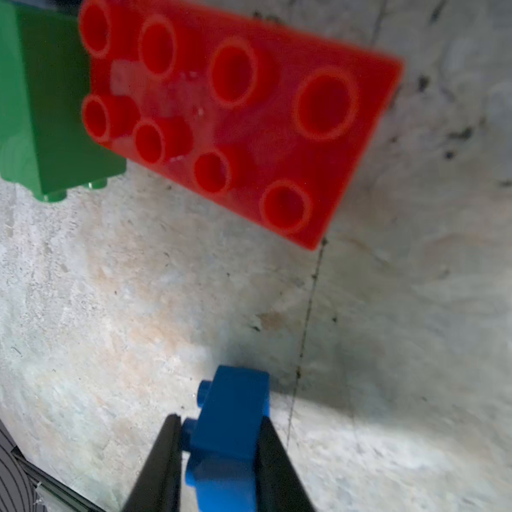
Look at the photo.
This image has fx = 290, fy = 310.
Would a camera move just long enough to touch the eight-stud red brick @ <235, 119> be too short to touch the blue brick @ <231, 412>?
Yes.
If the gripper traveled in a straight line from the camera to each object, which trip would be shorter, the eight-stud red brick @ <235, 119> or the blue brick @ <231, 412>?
The eight-stud red brick.
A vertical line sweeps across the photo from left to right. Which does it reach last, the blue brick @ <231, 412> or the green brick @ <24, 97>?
The blue brick.
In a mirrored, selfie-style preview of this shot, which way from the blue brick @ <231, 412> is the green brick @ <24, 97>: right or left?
Right.
